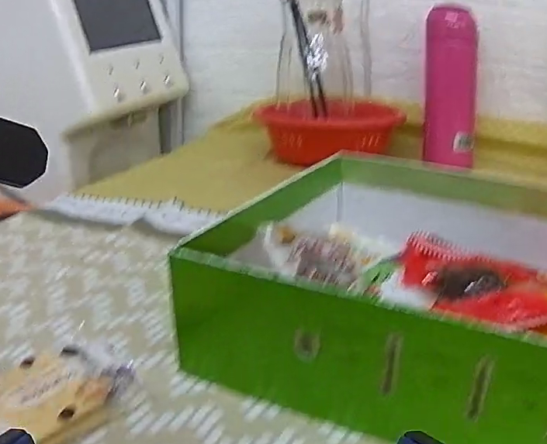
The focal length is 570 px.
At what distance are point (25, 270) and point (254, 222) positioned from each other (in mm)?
199

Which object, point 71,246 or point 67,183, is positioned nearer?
point 71,246

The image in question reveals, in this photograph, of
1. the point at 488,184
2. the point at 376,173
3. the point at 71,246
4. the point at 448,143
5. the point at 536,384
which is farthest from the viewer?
the point at 448,143

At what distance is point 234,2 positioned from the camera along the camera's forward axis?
2.689 ft

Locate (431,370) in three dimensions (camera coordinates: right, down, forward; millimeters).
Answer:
(62, 56, 212)

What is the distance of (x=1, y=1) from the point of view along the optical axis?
27.31 inches

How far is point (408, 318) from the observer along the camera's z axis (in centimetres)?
21.1

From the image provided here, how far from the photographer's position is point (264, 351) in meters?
0.251

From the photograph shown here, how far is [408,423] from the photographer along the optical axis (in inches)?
8.87

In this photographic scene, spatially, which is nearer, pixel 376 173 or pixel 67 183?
pixel 376 173

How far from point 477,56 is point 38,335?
622 millimetres

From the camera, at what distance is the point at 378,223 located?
0.435m

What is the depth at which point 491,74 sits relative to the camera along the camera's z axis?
2.291 ft

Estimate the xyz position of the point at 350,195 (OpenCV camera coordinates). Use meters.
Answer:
(0.058, -0.021, 0.438)

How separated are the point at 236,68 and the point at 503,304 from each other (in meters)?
0.694

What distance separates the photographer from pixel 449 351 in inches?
8.13

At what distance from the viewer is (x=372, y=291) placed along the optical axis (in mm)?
264

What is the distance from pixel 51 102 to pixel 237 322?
0.572m

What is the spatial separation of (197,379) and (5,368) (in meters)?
0.111

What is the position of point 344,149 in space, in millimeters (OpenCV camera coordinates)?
(79, -81, 644)

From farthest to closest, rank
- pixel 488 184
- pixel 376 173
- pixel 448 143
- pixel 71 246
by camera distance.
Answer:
pixel 448 143 → pixel 71 246 → pixel 376 173 → pixel 488 184

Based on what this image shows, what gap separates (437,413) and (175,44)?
30.22 inches

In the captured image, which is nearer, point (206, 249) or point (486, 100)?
point (206, 249)
